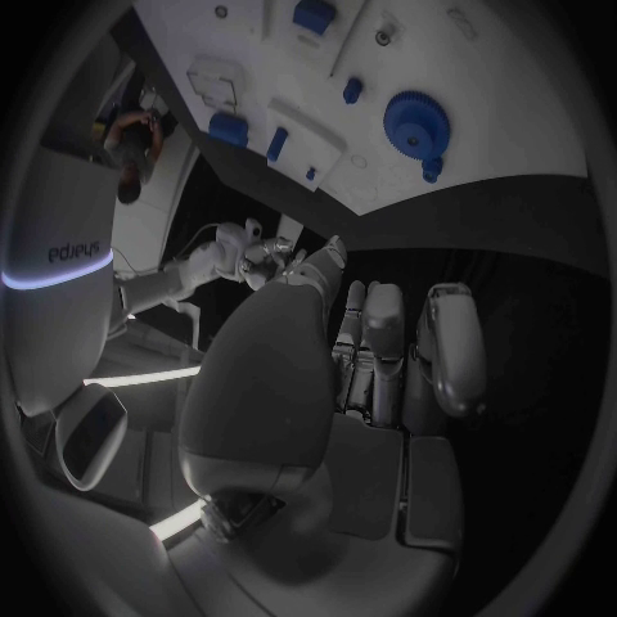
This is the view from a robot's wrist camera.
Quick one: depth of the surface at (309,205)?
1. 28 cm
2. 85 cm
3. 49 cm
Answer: 3
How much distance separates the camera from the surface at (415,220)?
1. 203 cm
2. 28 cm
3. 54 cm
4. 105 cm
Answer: 2
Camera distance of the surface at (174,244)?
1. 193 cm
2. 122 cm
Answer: 2
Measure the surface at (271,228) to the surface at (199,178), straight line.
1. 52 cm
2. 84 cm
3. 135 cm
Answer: 2
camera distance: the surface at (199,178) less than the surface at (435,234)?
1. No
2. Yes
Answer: 1
